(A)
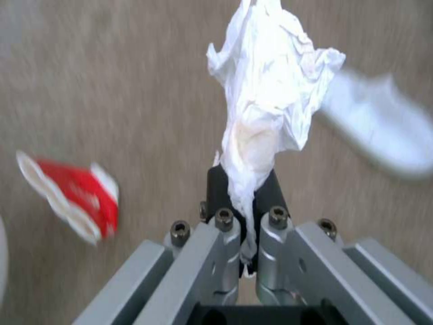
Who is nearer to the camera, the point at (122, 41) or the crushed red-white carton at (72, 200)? Looks like the crushed red-white carton at (72, 200).
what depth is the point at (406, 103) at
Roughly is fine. Roughly 0.39 m.
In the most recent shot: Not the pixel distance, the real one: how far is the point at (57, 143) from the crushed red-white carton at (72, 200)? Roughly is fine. 0.17 m or so.
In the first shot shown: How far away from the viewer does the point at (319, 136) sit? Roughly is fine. I'd estimate 0.40 m.
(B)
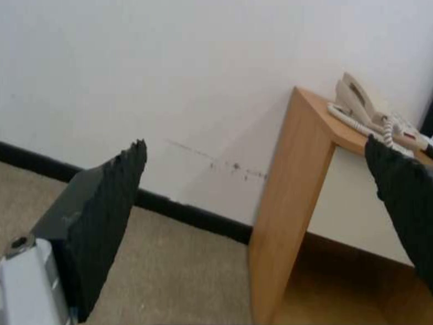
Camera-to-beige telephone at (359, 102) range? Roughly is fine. That's 0.58 m.
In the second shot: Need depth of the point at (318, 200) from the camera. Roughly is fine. 0.51 m from the camera.
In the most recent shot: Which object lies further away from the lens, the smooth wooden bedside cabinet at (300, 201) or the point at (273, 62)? That would be the point at (273, 62).
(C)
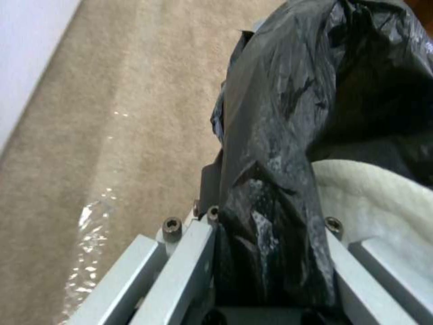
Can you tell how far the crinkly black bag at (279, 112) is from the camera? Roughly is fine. I'd say 0.10 m.
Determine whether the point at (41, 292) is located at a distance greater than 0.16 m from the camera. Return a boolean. true
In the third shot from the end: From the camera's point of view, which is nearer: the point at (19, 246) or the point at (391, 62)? The point at (19, 246) is nearer.
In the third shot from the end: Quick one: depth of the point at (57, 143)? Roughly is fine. Around 0.42 m.
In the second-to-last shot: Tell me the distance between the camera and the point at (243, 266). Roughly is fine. 0.85 m.
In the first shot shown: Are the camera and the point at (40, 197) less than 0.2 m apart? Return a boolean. false
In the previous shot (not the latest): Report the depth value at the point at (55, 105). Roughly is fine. I'd say 0.81 m.
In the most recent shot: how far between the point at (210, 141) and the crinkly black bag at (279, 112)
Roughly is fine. Close to 0.41 m.
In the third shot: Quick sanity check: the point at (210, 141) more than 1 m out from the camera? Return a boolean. false
